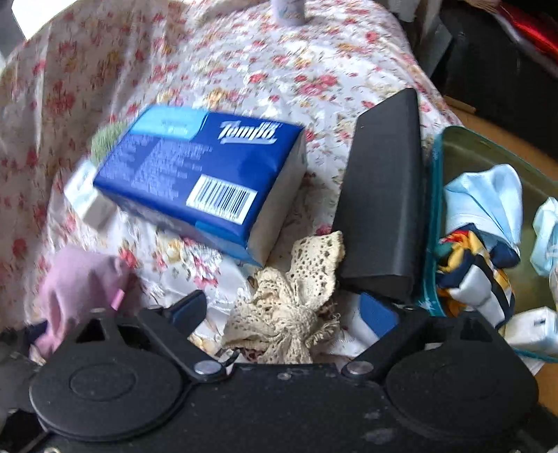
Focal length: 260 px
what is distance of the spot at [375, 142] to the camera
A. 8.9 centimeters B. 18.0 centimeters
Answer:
B.
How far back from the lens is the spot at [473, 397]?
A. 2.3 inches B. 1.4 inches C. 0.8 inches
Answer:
B.
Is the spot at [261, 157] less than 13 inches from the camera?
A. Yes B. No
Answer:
A.
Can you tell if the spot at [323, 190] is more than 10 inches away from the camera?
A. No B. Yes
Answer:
A.
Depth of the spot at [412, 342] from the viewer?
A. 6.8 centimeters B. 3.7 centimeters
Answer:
A.
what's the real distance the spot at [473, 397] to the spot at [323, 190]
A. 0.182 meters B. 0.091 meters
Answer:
A.
